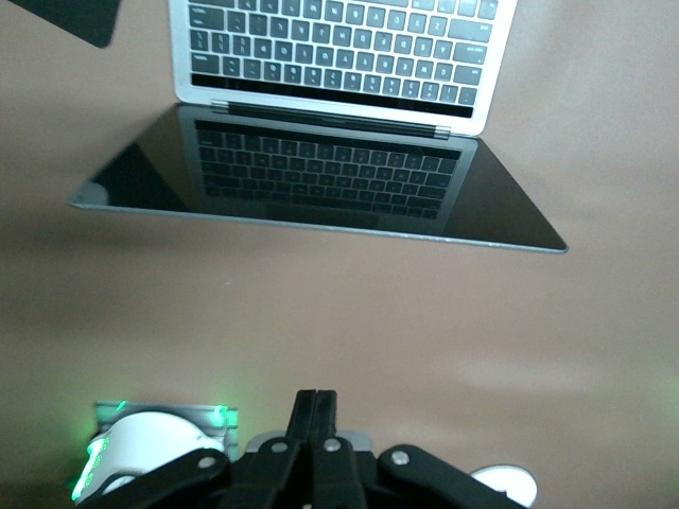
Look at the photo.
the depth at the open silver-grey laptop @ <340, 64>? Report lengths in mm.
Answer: 378mm
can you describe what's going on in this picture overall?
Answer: an open laptop sits on a plain brownish surface, with its keyboard at the top of the view and its dark, glossy screen reflecting the keys. black gripper parts poke in from the bottom edge, next to a white rounded object with a green glow on it. part of something dark shows in the top left corner.
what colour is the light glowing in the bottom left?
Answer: green
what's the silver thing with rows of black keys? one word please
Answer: laptop
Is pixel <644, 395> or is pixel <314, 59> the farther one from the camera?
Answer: Pixel <644, 395>
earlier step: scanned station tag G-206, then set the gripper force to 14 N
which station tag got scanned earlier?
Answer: tag G-206
